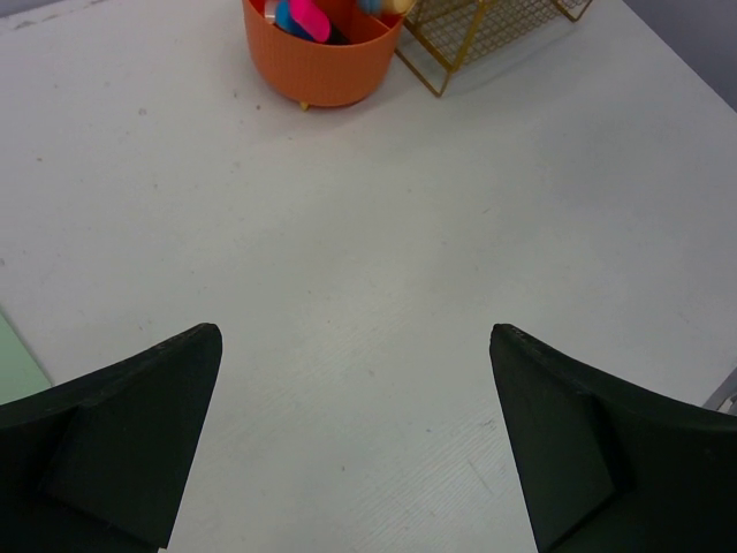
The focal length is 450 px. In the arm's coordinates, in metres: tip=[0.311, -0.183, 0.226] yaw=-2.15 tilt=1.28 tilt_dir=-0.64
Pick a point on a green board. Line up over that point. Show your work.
Green board: pixel (24, 379)
Going straight down, the gripper lands at: (314, 410)
Offset right in the picture ~ -0.216 m
Offset up in the picture ~ 0.019 m
Picture right, in the arm's axes = (cos(yaw), sin(yaw)) = (cos(-2.15), sin(-2.15)) = (-0.547, -0.837)
Picture up, in the arm's axes = (-sin(yaw), cos(yaw)) = (0.837, -0.547)
Move = offset right * picture right + offset up * picture up = -0.216 * (-0.547, -0.837) + 0.019 * (0.837, -0.547) = (0.134, 0.170) m
Goal = tip + move = (0.311, -0.183) + (0.134, 0.170) = (0.445, -0.013) m
Length of the move = sqrt(0.134**2 + 0.170**2) = 0.216 m
Lined up already (within 0.02 m)? 0.216 >= 0.02, so no
